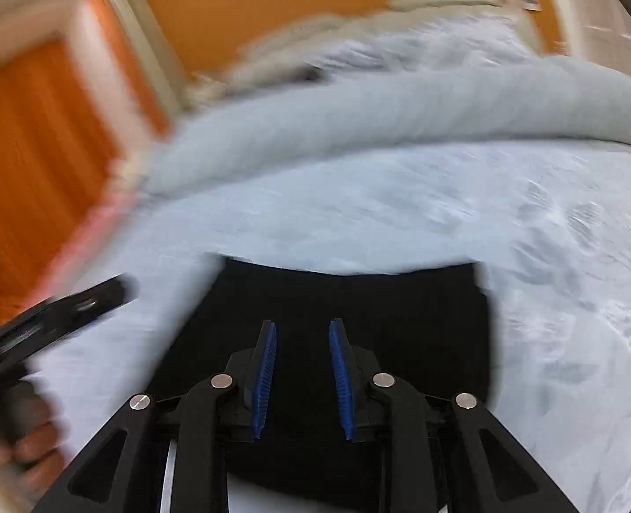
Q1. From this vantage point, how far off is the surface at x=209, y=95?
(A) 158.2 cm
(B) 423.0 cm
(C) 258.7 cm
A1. (A) 158.2 cm

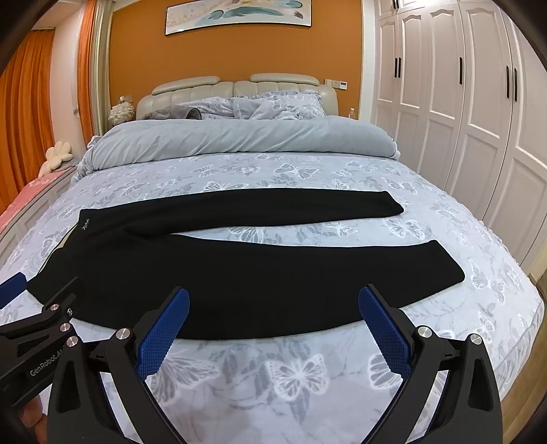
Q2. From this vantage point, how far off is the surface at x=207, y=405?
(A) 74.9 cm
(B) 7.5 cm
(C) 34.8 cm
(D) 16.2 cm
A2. (D) 16.2 cm

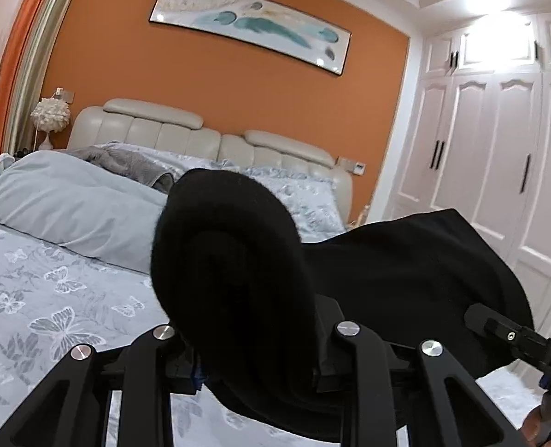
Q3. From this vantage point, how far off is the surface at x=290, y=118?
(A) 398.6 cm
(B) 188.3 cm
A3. (B) 188.3 cm

